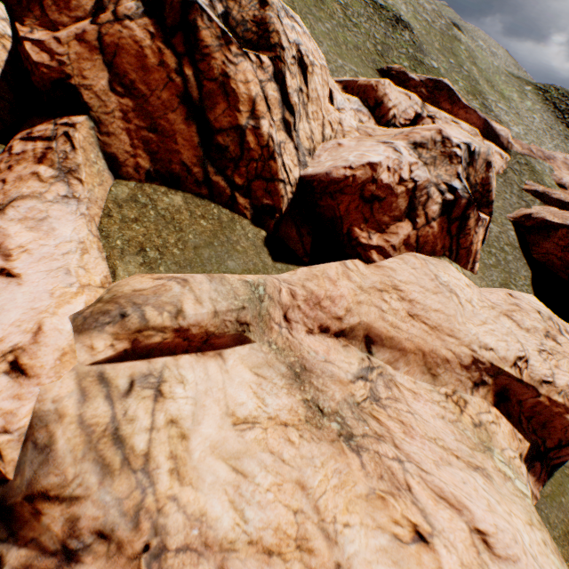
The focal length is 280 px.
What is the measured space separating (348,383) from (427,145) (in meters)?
15.7

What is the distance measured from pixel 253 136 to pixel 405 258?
10646 mm

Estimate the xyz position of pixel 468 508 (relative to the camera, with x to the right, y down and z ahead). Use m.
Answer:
(4.88, 5.94, 7.53)

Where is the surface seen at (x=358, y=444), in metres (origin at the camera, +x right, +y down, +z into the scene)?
(2.36, 5.07, 9.04)

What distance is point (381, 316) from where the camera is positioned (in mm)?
13477

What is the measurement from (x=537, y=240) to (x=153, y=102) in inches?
1257

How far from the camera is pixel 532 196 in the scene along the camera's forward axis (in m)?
30.6

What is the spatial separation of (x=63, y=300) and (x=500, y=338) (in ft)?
61.5

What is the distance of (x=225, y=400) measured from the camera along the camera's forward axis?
375 inches

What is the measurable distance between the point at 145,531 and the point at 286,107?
18.4 m

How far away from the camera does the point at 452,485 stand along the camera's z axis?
815cm

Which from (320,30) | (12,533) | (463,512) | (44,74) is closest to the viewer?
(12,533)

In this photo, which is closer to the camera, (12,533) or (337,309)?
(12,533)

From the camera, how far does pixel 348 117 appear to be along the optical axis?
2139cm

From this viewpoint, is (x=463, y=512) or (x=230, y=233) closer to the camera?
(x=463, y=512)

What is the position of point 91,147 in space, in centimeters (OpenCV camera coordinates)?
(-865, -614, 1273)

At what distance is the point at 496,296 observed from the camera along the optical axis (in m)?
17.5

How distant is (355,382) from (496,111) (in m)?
47.1

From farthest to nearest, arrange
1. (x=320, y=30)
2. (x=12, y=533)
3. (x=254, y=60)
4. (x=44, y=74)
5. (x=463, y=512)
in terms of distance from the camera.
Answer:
(x=320, y=30) > (x=254, y=60) > (x=44, y=74) > (x=463, y=512) > (x=12, y=533)

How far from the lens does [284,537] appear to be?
6.97 m

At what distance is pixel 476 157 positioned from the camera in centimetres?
1888

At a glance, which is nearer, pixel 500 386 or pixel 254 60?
pixel 500 386

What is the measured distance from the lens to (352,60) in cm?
3089
